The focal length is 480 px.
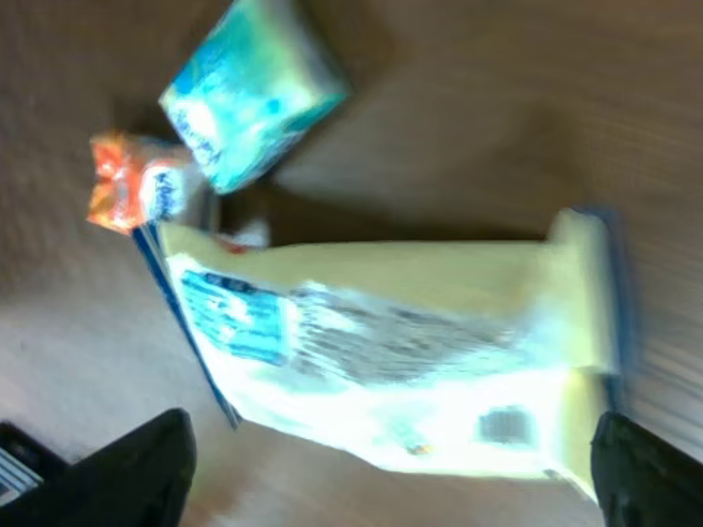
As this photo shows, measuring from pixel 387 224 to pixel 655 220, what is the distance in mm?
110

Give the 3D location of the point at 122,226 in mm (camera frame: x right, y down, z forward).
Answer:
(-120, -20, 261)

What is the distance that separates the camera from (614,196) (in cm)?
17.0

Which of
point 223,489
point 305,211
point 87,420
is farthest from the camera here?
point 87,420

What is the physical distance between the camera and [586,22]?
0.515ft

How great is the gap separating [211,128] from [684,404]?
0.229 meters

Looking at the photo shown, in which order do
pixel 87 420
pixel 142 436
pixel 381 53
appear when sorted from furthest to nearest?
pixel 87 420
pixel 381 53
pixel 142 436

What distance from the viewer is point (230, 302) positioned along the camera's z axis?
0.213 metres

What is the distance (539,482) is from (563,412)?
0.235ft

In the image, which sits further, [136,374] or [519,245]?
[136,374]

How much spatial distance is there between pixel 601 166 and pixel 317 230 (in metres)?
0.134

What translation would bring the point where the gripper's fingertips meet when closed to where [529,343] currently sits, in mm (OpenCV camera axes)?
(51, -8, 59)

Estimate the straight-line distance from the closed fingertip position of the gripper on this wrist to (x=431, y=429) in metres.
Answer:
0.111

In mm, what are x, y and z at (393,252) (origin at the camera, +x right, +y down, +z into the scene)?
(17, -4, 192)

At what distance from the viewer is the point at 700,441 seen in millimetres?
181

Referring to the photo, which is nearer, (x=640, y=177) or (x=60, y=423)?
(x=640, y=177)

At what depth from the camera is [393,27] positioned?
0.627ft

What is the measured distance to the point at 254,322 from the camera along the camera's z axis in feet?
0.689

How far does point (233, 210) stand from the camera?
267 mm

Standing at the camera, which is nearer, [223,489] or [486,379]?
[486,379]

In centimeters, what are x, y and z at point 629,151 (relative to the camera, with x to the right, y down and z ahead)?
(10.0, -4.0, 16.2)

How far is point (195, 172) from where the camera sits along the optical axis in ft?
0.806

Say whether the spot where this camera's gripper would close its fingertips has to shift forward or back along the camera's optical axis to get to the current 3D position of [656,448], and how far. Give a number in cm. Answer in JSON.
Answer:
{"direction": "back", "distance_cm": 2.3}

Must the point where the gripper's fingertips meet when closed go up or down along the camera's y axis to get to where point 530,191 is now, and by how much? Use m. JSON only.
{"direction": "up", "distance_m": 0.063}

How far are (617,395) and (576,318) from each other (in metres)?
0.073

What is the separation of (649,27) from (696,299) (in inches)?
3.87

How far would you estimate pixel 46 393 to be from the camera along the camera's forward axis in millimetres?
458
